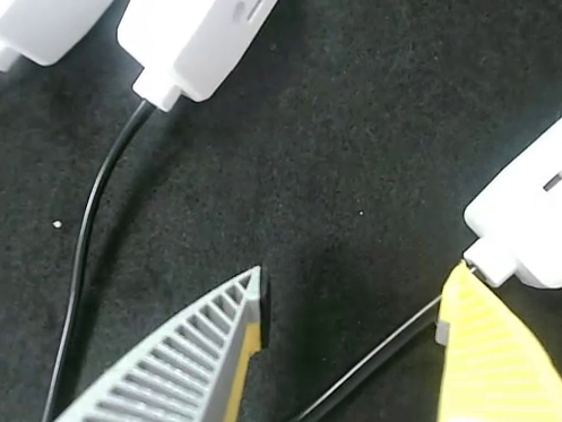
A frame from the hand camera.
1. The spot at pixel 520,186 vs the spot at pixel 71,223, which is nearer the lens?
The spot at pixel 520,186
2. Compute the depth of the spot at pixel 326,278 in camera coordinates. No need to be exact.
Approx. 14 cm
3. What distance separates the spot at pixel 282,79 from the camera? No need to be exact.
Approx. 15 cm
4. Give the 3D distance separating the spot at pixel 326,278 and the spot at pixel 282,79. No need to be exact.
Approx. 6 cm
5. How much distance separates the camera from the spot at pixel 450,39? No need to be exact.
Approx. 15 cm
